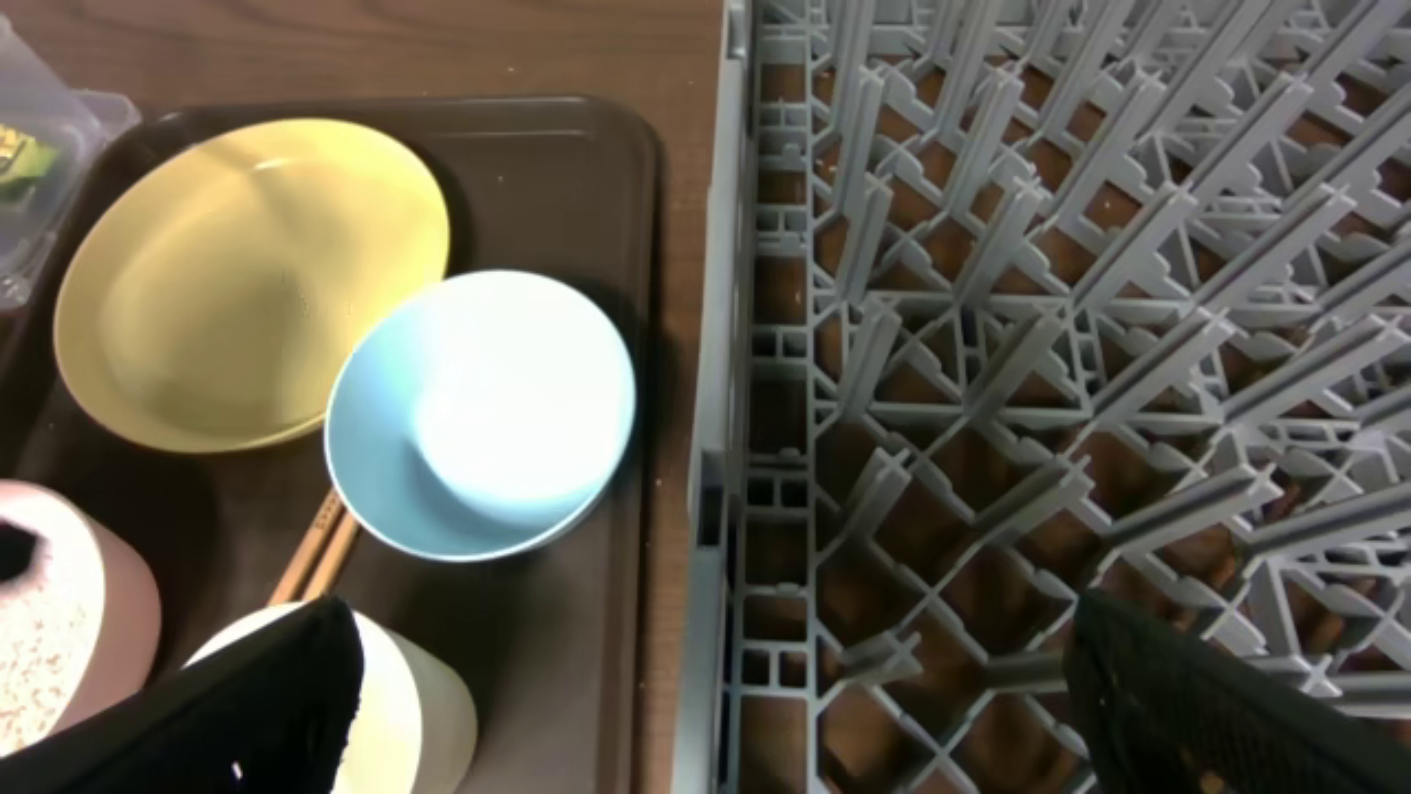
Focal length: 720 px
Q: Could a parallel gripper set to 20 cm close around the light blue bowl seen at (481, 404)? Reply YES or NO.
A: YES.
